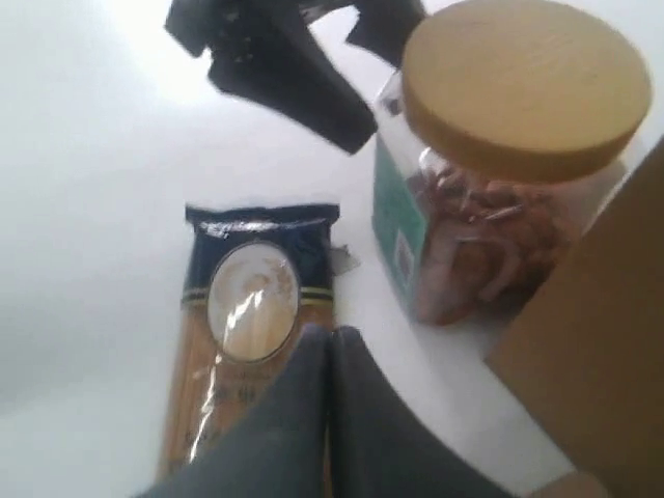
(1) Is the spaghetti packet located at 254,301 to the gripper's left or to its right?
Solution: Left
(2) how much further does the gripper need to advance to be level with the spaghetti packet located at 254,301
Solution: About 15.2 cm
